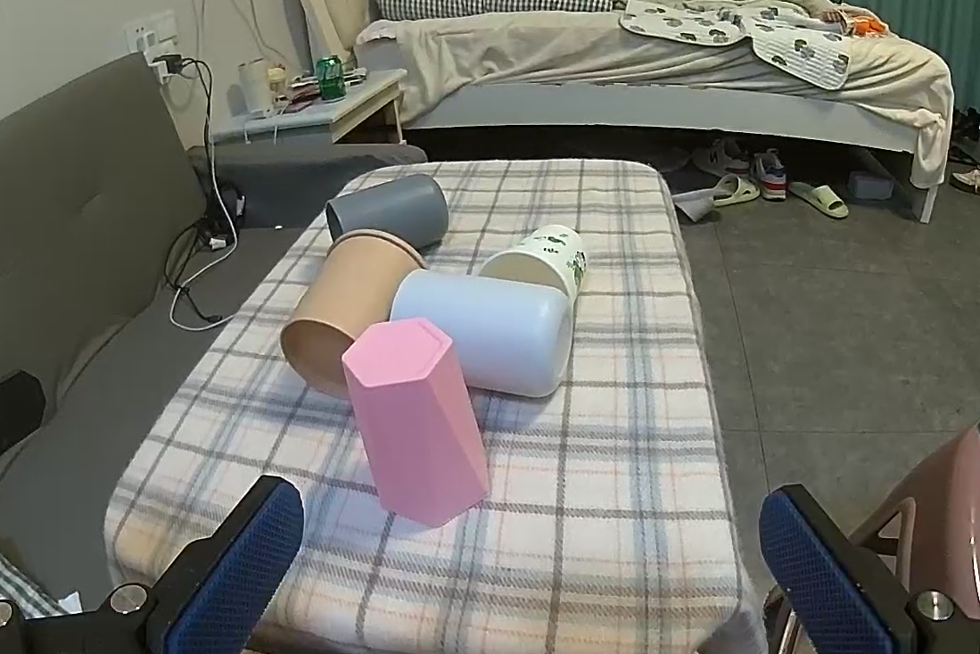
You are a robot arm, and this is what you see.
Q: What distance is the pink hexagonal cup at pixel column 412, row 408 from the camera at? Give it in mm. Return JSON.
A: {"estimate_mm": 241}
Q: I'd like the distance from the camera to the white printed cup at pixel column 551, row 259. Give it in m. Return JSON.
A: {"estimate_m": 0.368}
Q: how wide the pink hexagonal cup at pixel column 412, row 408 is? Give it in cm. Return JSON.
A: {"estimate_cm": 5.6}
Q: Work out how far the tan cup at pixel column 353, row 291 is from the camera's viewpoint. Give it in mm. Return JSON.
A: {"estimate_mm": 336}
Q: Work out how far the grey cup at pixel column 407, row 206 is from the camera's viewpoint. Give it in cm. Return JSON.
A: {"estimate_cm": 48.1}
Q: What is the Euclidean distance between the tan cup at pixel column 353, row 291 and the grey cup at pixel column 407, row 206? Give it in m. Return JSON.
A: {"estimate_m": 0.168}
